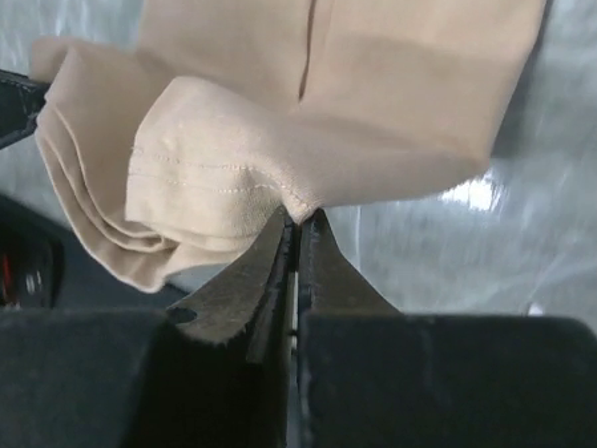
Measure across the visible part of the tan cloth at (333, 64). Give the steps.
Physical size: about 20.8 cm
Edges: (33, 64), (521, 64)
Size in the image = 521 - 33 = 488 px
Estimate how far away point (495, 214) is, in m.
0.233
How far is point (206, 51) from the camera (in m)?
0.306
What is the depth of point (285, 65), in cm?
27.9
